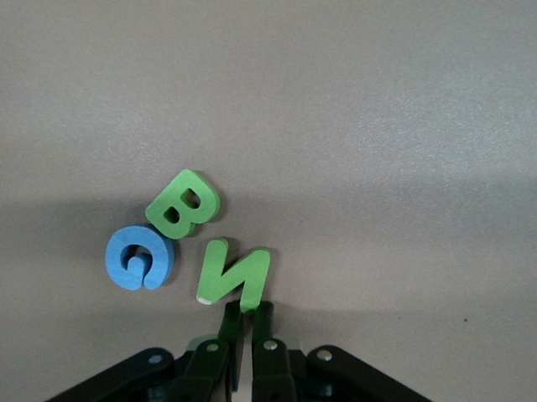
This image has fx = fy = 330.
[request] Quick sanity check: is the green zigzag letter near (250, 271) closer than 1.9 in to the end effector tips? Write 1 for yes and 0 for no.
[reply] 1
